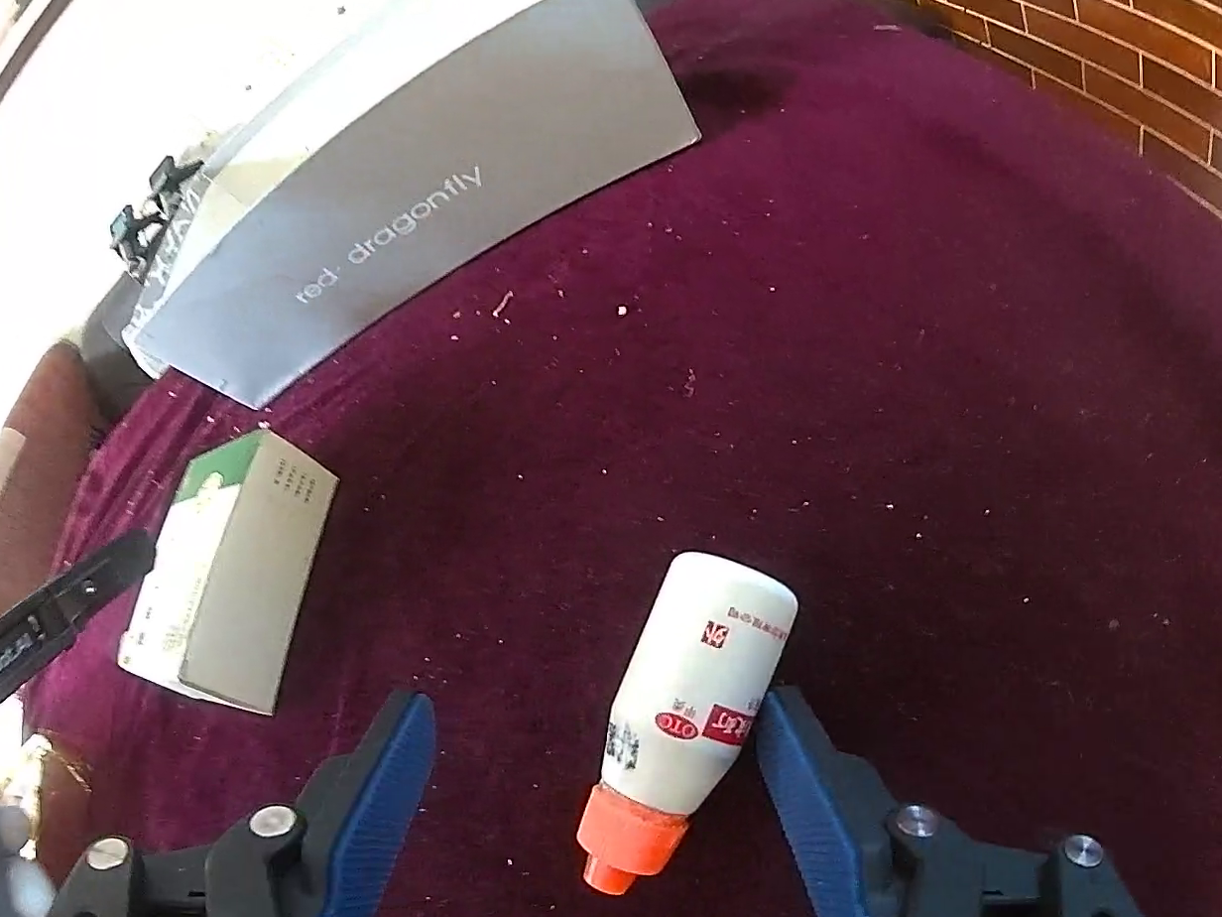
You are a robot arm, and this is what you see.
Drag the cloth at pixel 971,491 horizontally toward the nearest side edge of the frame. Which of its sides is at the back, right or left? Format: JSON -> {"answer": "left"}
Would the centre of the photo get closer to the cloth at pixel 971,491 if the cloth at pixel 971,491 were nudged slightly leftward? Format: JSON -> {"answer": "yes"}
